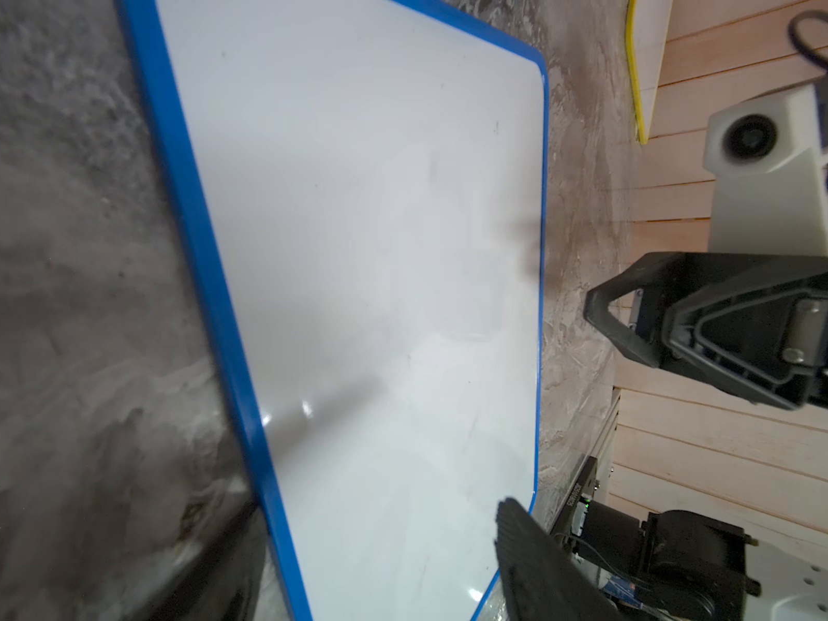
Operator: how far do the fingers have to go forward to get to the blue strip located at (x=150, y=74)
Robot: Roughly 1.7 centimetres.
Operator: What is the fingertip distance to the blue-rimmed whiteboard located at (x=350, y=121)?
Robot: The blue-rimmed whiteboard located at (x=350, y=121) is 10.5 centimetres away.
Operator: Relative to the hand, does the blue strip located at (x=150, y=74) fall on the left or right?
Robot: Left, as far as I can tell.
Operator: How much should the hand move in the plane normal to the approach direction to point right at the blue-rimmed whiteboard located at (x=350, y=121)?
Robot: The alignment correction needed for the blue-rimmed whiteboard located at (x=350, y=121) in the end effector's frame is 0.9 centimetres left and 9.0 centimetres up.
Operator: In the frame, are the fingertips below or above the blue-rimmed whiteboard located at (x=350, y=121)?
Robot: The fingertips appear below the blue-rimmed whiteboard located at (x=350, y=121) in the frame.
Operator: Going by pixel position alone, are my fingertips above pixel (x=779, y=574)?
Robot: Yes.
